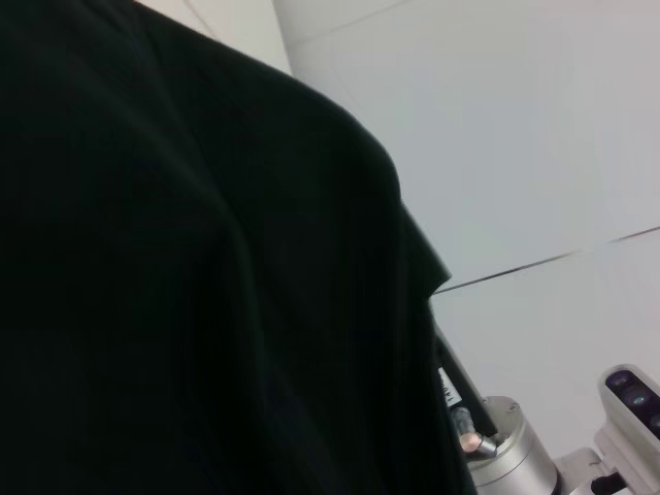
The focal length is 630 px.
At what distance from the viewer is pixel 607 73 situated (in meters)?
0.706

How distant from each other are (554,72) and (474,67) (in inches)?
3.48

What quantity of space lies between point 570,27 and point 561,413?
432 millimetres

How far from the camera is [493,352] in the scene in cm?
70.3

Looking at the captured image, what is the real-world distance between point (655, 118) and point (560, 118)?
0.317 ft

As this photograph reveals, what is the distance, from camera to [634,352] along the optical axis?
66.8 cm

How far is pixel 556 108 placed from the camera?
715 mm

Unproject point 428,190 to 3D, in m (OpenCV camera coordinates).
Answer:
(0.125, -0.073, 0.741)

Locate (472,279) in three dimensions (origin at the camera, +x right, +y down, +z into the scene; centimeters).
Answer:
(17.1, 3.2, 71.7)

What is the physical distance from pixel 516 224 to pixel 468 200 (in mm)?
59

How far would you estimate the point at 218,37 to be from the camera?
49.5cm

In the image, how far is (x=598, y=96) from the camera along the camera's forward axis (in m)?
0.706

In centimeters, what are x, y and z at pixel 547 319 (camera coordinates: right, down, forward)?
(24.5, 7.4, 69.2)

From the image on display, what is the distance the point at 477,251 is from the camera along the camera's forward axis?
71.8 centimetres

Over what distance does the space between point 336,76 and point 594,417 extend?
492 mm

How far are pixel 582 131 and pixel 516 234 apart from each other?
0.443 ft

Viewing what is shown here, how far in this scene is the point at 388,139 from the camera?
76.1 cm

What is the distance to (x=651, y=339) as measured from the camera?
26.18 inches
